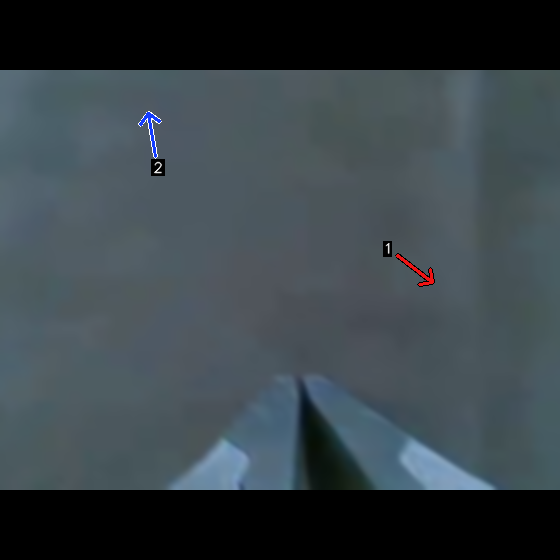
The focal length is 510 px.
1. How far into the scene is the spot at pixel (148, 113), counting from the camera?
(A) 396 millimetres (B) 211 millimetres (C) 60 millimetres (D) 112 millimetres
(D)
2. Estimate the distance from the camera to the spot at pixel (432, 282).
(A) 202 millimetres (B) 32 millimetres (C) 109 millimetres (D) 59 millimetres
(C)
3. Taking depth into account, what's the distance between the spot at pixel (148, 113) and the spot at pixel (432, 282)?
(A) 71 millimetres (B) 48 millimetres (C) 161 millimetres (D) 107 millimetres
(A)
